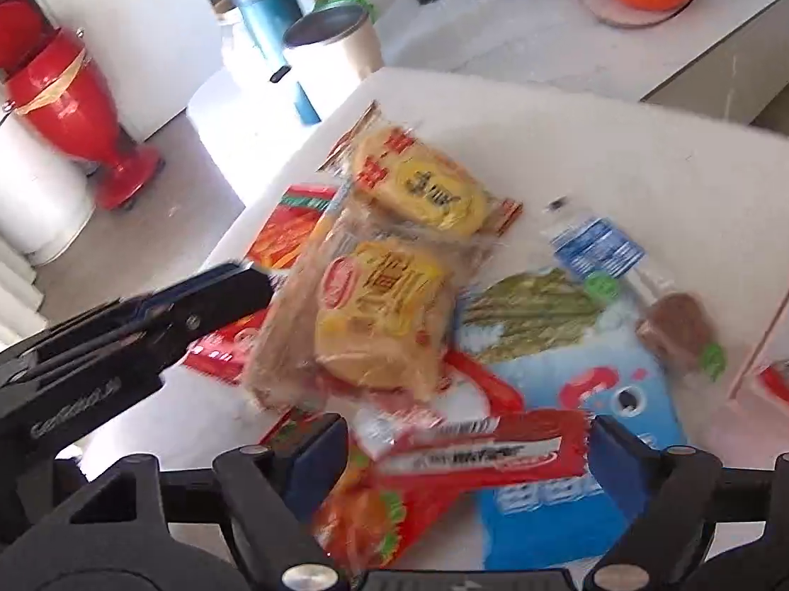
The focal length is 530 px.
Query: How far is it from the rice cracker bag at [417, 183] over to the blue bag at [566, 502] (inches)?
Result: 6.6
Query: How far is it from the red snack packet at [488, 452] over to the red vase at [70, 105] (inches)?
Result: 56.4
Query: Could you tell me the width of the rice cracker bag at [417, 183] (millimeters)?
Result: 43
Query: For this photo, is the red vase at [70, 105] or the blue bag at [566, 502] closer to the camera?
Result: blue bag
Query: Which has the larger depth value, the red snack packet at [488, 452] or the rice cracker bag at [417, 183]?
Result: rice cracker bag
